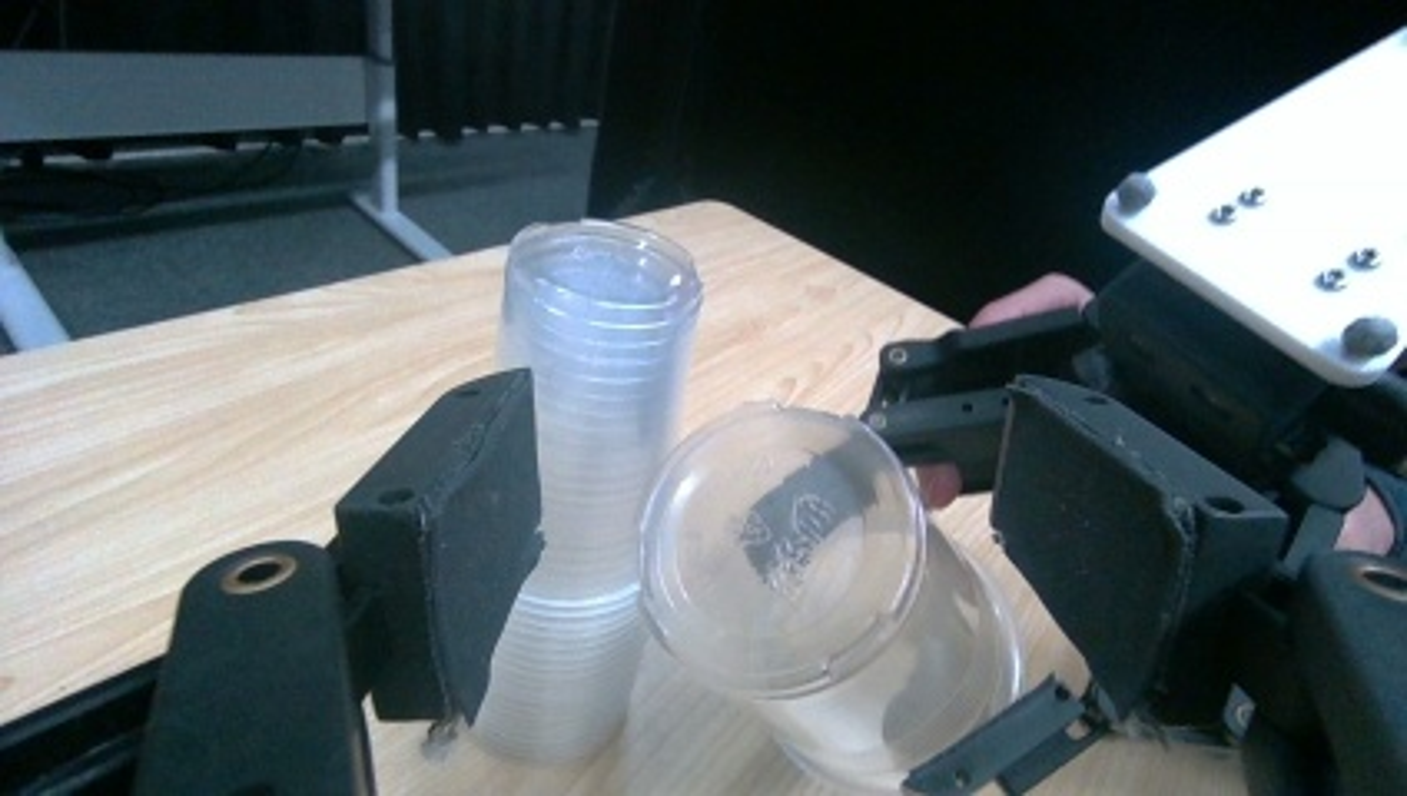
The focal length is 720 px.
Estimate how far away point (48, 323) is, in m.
1.186
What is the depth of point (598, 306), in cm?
16.8
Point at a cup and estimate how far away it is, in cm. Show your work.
Pixel: (827, 615)
Opposite edges: (703, 682), (924, 513)
Size in pixels = √((924 - 703)² + (682 - 513)²) = 278 px
Actual size ≈ 4.3 cm
Depth = focal length · actual size / size in pixels = 720 · 4.3 / 278 = 11.1 cm
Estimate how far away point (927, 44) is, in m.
1.163
